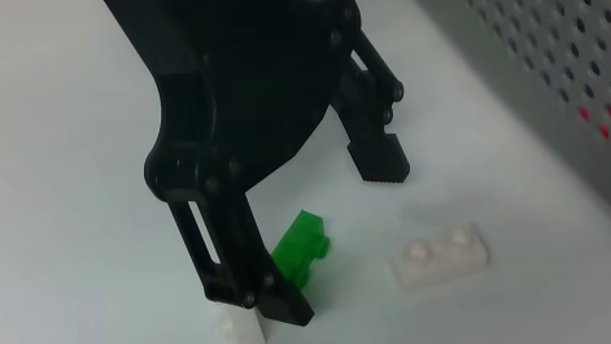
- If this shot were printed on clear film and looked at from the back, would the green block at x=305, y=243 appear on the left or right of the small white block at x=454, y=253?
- Right
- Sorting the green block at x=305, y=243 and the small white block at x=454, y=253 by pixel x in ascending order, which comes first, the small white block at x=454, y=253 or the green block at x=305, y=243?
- The green block
